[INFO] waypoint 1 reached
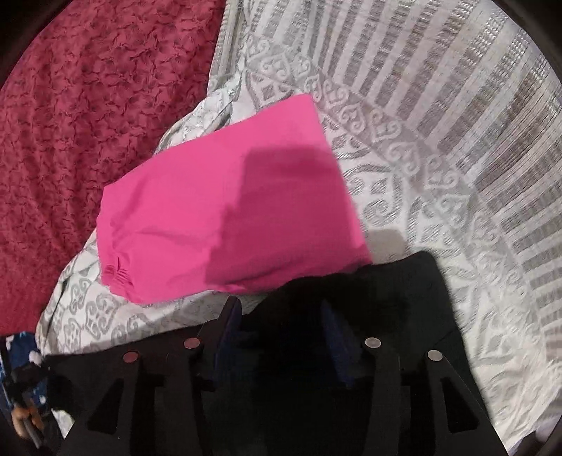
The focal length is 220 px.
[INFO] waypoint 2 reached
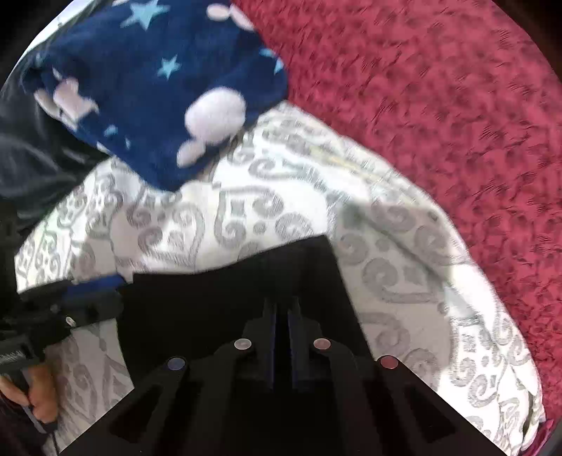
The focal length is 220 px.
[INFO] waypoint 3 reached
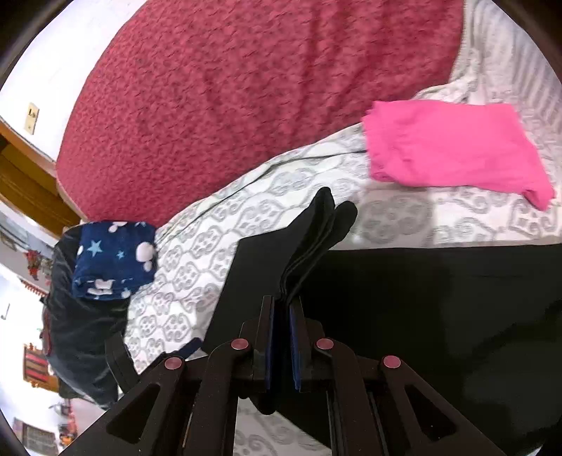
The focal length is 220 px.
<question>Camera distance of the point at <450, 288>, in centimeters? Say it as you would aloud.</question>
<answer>fifteen centimetres</answer>
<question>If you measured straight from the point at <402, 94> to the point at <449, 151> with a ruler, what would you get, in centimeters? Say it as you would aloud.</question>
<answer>fourteen centimetres</answer>
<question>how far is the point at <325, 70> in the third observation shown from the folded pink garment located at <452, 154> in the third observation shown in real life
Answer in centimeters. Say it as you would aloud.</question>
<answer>twenty-two centimetres</answer>
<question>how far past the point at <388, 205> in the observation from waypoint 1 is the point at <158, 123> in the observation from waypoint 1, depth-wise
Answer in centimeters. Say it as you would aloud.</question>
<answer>four centimetres</answer>
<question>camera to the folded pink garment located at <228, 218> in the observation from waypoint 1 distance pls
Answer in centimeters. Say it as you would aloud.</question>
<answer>nineteen centimetres</answer>
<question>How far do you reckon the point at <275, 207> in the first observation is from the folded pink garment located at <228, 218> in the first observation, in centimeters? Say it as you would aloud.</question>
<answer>four centimetres</answer>
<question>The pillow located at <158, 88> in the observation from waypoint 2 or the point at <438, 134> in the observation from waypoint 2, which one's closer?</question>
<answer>the point at <438, 134> in the observation from waypoint 2</answer>
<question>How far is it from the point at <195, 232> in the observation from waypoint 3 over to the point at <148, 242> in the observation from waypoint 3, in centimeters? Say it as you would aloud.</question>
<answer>twenty-two centimetres</answer>
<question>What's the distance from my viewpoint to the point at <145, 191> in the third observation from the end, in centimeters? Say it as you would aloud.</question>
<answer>twenty-one centimetres</answer>
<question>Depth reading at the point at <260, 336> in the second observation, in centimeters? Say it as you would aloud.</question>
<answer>eight centimetres</answer>
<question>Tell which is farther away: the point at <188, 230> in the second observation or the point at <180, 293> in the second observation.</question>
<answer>the point at <188, 230> in the second observation</answer>
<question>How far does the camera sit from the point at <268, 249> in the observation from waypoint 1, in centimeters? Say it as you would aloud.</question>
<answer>seventeen centimetres</answer>
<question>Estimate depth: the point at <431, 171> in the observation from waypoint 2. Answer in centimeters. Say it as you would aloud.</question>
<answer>eleven centimetres</answer>
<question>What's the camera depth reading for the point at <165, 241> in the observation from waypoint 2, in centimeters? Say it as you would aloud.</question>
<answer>sixteen centimetres</answer>
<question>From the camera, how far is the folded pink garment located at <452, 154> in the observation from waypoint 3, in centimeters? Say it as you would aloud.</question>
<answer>nineteen centimetres</answer>
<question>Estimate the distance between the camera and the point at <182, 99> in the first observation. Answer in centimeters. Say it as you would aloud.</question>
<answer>twenty centimetres</answer>
